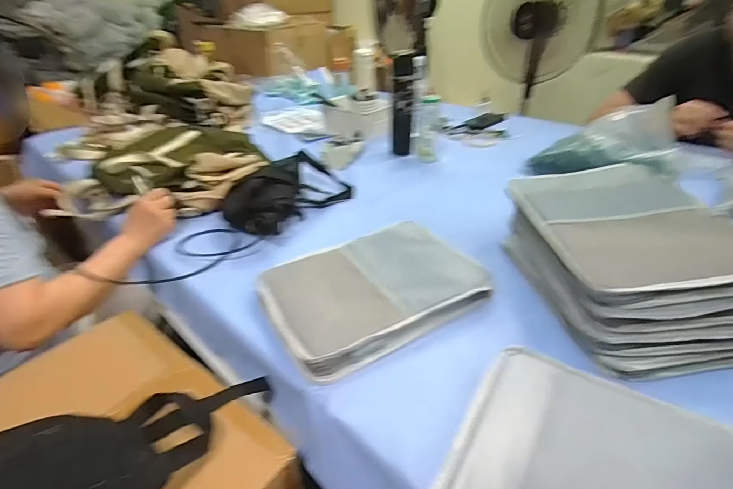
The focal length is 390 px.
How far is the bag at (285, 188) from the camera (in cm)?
83.3
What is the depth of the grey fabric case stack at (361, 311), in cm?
59.9
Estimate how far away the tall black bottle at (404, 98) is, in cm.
108.2
